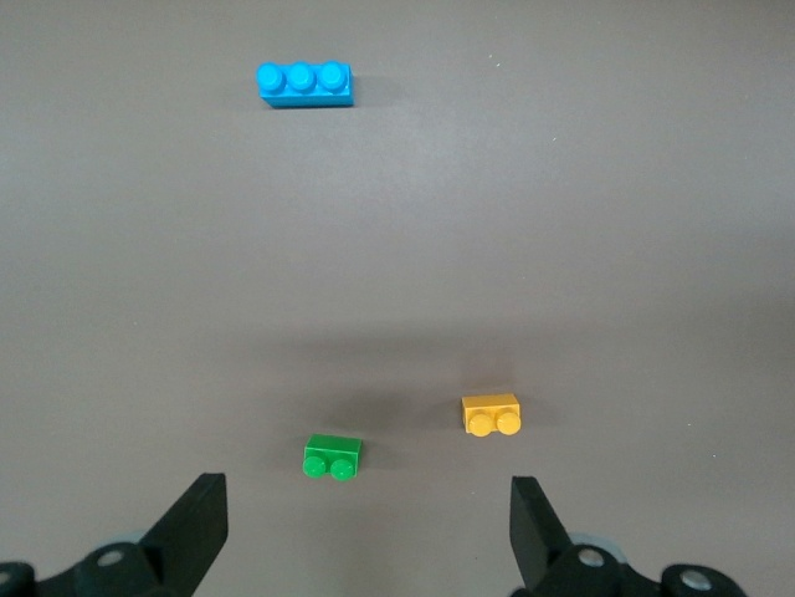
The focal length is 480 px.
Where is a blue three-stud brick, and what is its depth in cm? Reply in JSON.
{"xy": [304, 83], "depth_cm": 48.4}
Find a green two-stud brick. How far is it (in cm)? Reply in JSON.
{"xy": [333, 457], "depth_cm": 55.4}
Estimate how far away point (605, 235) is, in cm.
55.0
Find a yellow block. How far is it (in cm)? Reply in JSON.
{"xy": [491, 414], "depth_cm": 54.4}
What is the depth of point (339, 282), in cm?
56.3
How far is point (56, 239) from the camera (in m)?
0.558
